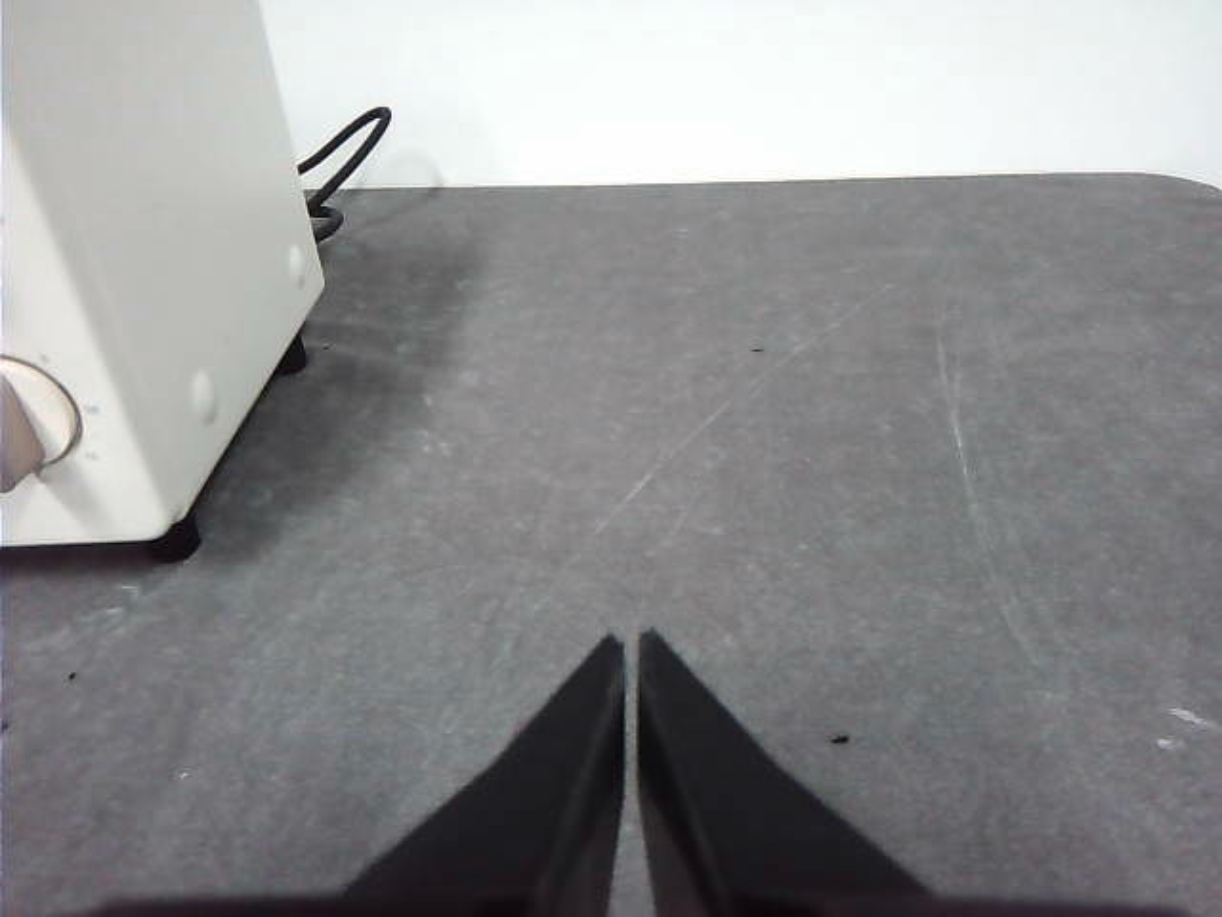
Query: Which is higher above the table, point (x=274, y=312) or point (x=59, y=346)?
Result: point (x=59, y=346)
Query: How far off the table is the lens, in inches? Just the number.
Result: 8
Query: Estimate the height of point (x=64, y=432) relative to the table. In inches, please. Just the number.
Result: 3
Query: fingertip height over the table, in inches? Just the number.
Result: 5
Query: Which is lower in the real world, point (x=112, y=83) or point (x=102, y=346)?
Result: point (x=102, y=346)
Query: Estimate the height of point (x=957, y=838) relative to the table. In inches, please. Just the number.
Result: 0
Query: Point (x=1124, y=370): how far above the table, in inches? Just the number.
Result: 0
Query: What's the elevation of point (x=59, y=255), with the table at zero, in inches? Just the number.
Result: 5
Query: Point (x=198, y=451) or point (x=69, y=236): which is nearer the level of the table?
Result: point (x=198, y=451)
